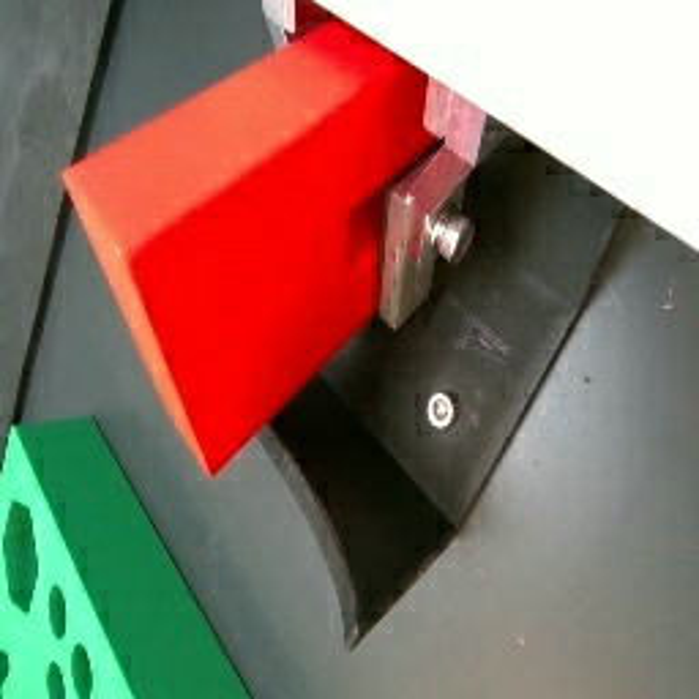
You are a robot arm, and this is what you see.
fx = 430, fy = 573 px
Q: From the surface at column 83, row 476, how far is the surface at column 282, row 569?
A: 14.7 centimeters
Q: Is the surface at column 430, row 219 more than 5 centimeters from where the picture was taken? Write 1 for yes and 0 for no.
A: 1
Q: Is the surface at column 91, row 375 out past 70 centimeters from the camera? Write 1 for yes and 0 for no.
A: 0
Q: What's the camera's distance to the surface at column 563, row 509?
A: 14.2 centimeters
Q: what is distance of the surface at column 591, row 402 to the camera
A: 13.9 centimeters
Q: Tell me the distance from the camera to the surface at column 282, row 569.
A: 20.9 centimeters
